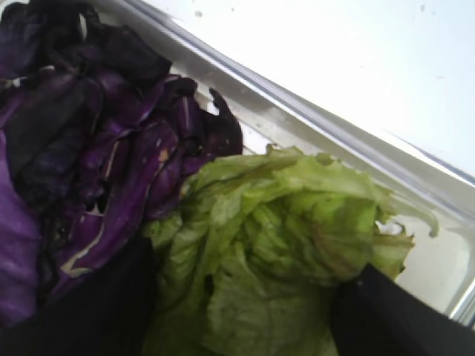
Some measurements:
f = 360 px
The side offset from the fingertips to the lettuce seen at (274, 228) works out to 0.9 cm right.
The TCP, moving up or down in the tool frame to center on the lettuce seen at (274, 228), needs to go 2.6 cm up.
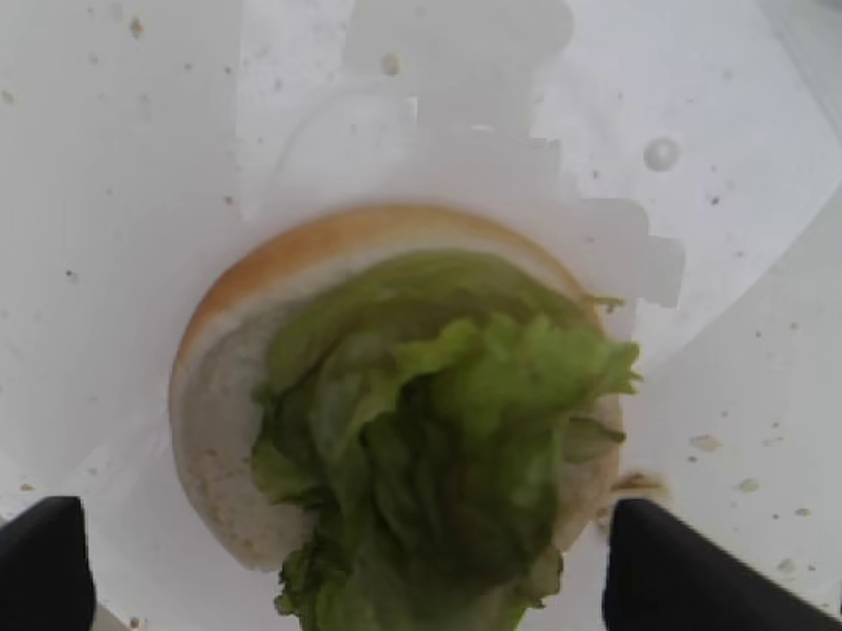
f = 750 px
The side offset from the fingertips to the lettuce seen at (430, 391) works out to 1.2 cm right.
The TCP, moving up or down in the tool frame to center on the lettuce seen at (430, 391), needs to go 2.6 cm up.
